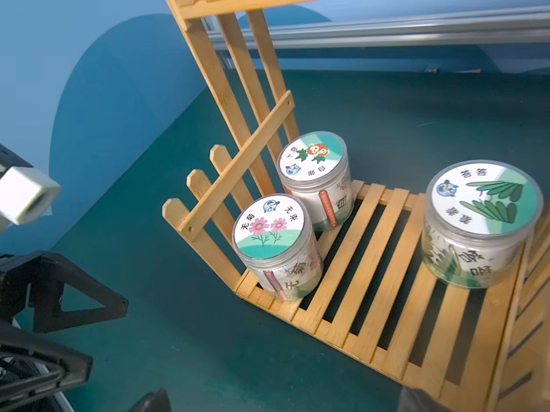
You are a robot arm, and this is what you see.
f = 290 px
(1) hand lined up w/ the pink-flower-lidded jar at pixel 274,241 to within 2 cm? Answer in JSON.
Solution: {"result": false}
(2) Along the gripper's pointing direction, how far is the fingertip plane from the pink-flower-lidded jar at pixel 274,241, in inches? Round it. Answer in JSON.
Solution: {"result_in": 8}
